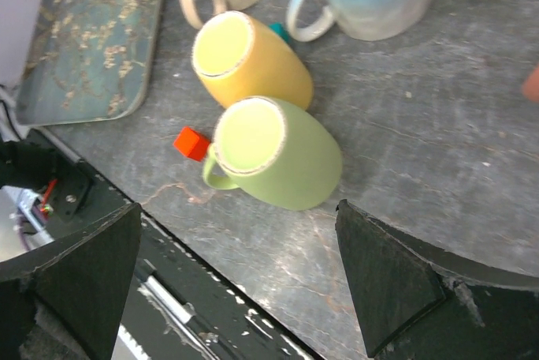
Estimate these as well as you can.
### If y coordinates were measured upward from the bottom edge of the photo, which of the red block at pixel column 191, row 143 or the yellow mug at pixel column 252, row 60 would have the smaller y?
the red block

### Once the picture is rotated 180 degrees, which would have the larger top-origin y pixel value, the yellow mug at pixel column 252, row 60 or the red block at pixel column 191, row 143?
the yellow mug

